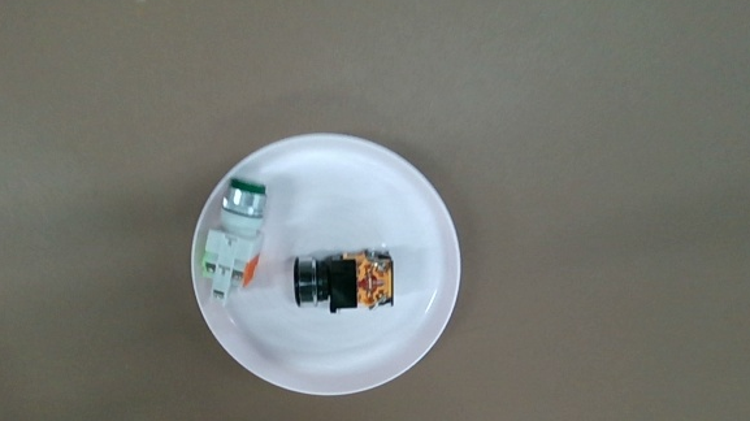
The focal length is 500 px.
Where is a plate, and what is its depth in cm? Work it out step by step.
Position in the image: (342, 192)
Edge pixels: (191, 264), (459, 264)
Span in pixels = 459 − 191 = 268 px
True span ≈ 18.6 cm
Distance = focal length × true span / span in pixels = 500 × 18.6 / 268 = 34.7 cm
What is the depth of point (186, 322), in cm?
37.7
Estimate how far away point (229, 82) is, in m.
0.332
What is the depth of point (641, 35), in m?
0.320
